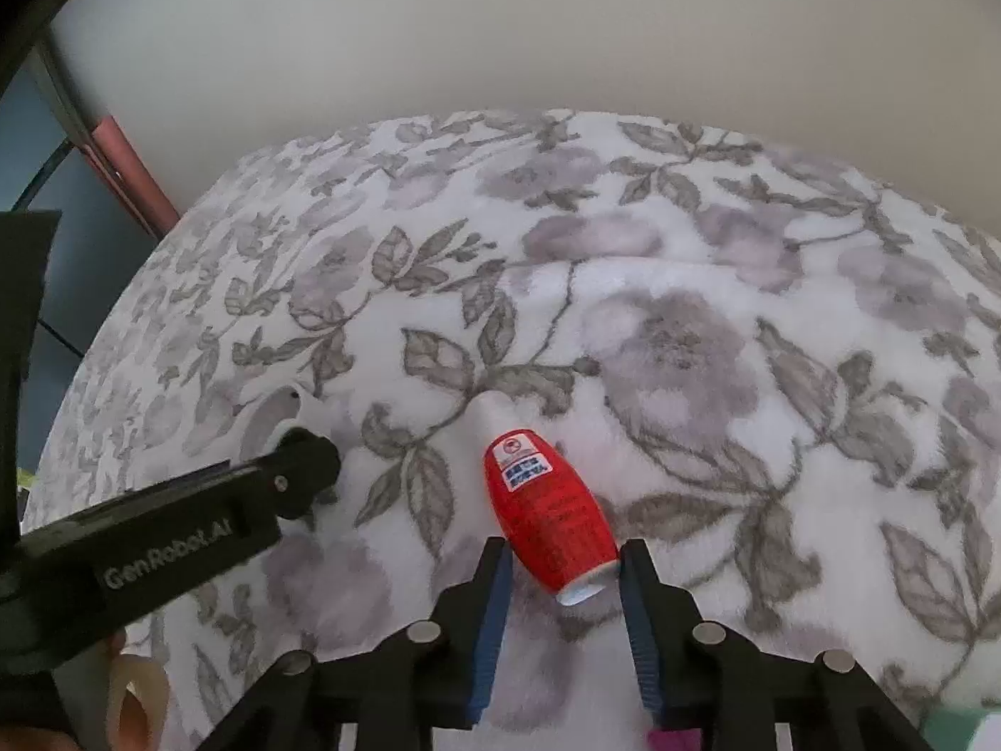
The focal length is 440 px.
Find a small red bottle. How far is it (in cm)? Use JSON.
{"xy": [558, 532], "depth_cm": 11.7}
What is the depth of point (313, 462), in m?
0.147
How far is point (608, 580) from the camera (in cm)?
11.9
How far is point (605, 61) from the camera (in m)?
0.234
